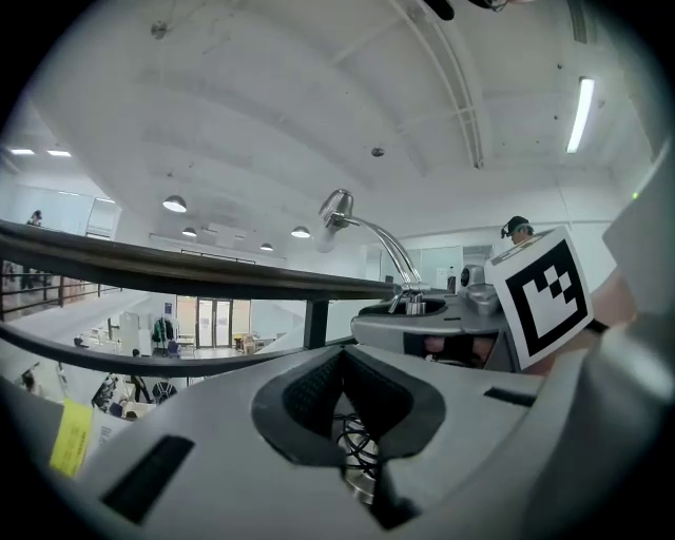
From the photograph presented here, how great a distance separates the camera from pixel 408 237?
3558mm

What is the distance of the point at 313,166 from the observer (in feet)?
11.37

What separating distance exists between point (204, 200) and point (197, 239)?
1878 mm

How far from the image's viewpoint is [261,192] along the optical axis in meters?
4.42

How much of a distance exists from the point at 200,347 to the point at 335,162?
30.249 feet

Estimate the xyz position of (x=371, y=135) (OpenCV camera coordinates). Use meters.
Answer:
(0.625, -2.547, 2.477)

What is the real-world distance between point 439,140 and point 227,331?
10.42m

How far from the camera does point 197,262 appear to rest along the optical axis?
0.26 metres

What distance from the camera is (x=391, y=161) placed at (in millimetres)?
3103

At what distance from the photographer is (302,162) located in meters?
3.35

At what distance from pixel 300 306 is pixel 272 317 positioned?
2.42m

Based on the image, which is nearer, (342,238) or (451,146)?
(451,146)

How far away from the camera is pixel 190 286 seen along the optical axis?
0.808 feet

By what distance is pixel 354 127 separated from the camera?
233.8cm

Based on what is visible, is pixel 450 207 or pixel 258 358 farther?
pixel 450 207

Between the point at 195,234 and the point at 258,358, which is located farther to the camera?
the point at 195,234

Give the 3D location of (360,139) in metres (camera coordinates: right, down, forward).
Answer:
(0.418, -2.553, 2.619)
